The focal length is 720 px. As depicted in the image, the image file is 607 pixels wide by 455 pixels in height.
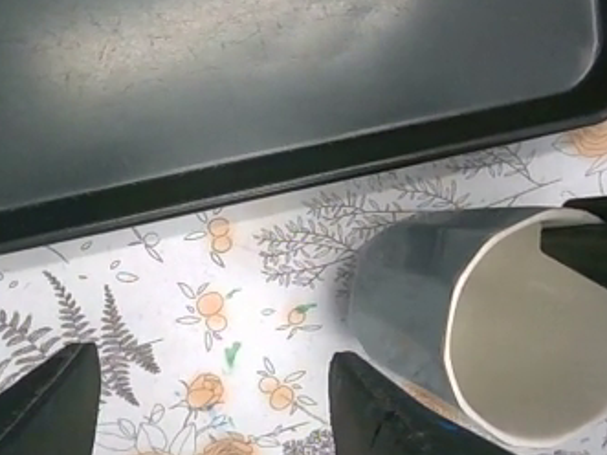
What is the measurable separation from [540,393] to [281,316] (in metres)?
0.123

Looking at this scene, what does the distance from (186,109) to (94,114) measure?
40mm

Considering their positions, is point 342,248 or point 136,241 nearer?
point 136,241

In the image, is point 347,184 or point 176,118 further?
point 347,184

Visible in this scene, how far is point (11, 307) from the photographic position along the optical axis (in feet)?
1.026

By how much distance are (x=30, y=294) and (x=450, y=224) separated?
18.4 centimetres

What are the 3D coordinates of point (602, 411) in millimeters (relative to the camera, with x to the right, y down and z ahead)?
(107, 66, 266)

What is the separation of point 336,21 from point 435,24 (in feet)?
0.154

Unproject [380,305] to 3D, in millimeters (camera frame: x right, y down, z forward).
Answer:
(31, 32, 302)

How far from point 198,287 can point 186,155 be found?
6.2 cm

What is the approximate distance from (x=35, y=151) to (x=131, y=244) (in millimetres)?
59

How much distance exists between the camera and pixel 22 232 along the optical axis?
0.292 m

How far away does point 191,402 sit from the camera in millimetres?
342

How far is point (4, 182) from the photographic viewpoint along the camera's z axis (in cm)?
30.3

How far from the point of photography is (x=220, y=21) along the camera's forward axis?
0.319 m

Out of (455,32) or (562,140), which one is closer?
(455,32)

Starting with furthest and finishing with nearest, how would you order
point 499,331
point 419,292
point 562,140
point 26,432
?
point 562,140 > point 499,331 > point 419,292 > point 26,432

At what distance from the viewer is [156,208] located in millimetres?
302

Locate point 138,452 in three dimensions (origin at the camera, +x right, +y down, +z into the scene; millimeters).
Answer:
(-80, 110, 339)

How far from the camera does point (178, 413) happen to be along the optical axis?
0.341 m

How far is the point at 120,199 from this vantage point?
30.9 centimetres

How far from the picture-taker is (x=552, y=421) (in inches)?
10.46

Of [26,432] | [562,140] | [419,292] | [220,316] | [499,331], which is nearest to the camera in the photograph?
[26,432]
